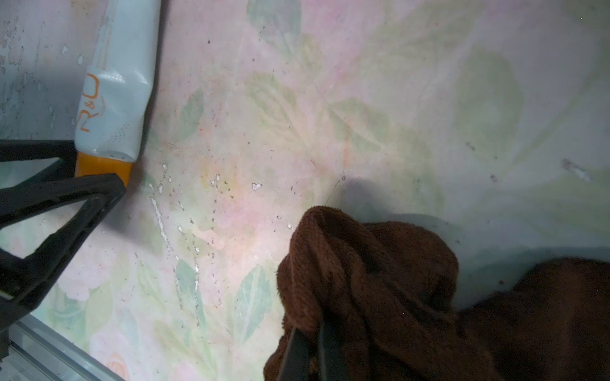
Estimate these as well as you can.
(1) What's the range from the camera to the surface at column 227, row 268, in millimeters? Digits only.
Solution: 146
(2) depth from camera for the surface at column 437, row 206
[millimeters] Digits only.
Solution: 105
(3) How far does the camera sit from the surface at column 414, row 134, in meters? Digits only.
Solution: 0.106
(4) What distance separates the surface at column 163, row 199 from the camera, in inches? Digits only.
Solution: 6.4
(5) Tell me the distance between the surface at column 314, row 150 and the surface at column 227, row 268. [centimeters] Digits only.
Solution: 9.5
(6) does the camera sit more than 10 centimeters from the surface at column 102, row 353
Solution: Yes
